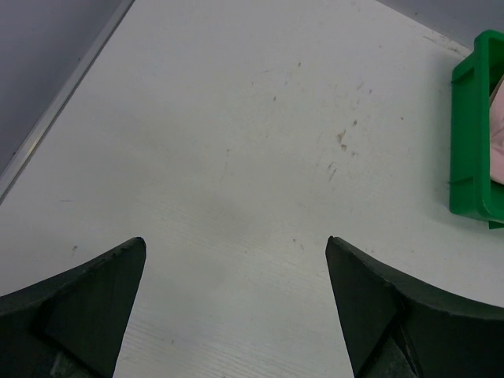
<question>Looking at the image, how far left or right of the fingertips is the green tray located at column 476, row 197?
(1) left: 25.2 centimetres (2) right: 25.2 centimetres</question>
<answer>2</answer>
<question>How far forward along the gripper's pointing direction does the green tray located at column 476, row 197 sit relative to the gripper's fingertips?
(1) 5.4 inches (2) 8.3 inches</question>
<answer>1</answer>
